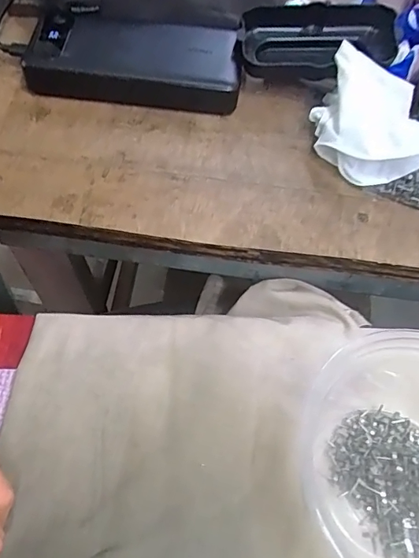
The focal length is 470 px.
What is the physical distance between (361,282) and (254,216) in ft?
0.33

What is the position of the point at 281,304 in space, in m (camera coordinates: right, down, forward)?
(0.051, 0.019, 0.339)

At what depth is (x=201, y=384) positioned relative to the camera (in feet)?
0.88

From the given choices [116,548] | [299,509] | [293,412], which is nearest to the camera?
[116,548]

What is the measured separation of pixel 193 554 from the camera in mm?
218

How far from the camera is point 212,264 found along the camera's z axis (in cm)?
35.1

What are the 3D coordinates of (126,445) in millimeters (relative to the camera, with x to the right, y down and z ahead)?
(-45, 90, 244)

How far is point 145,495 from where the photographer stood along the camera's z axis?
23.1cm

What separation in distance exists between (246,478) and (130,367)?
89 mm

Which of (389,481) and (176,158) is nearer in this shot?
(389,481)

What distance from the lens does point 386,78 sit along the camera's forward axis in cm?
33.2

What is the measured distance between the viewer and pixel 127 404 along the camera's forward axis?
0.26m

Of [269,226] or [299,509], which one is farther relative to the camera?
[269,226]

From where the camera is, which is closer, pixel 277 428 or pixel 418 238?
pixel 277 428

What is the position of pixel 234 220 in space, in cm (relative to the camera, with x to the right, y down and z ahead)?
(1.5, -3.6, 30.6)

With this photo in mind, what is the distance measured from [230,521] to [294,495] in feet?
0.13

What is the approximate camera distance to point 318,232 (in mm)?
307

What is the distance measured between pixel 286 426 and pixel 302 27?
0.949 feet

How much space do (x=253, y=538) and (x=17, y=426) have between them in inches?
5.37

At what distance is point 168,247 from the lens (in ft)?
0.99

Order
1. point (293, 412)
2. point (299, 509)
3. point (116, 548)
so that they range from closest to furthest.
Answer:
point (116, 548) < point (299, 509) < point (293, 412)

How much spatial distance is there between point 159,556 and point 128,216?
194mm

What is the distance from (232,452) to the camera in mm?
249
